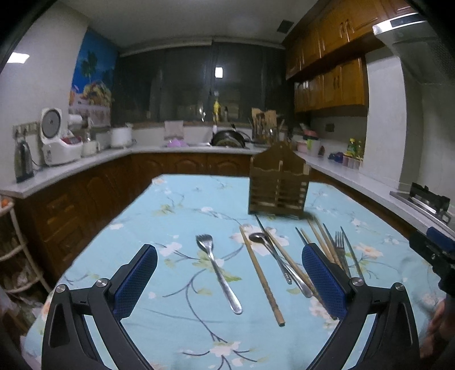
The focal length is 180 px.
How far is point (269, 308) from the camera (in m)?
0.196
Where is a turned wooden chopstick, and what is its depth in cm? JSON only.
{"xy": [277, 312], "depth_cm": 18.8}
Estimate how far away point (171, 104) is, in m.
1.819
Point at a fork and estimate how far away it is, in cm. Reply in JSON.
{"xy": [204, 240], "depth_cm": 33.3}
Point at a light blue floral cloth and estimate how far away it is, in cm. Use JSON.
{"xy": [182, 323], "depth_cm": 16.8}
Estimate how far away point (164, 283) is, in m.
0.225
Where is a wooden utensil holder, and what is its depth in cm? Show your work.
Position in the image: (278, 174)
Endpoints: (249, 176), (309, 182)
Apparent size = √((309 - 249)² + (182 - 176)²) = 60 px
Physical size ≈ 14.6 cm
Depth = focal length × physical size / apparent size = 180 × 14.6 / 60 = 43.8 cm
